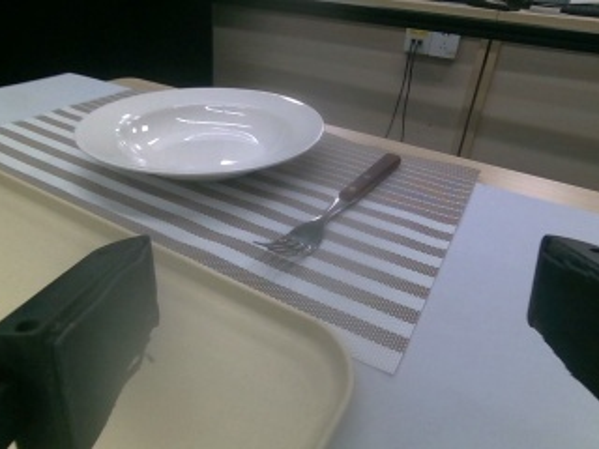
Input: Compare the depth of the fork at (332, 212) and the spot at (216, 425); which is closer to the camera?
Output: spot at (216, 425)
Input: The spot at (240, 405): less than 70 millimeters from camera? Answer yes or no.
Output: No.
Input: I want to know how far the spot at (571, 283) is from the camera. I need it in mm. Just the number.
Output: 70
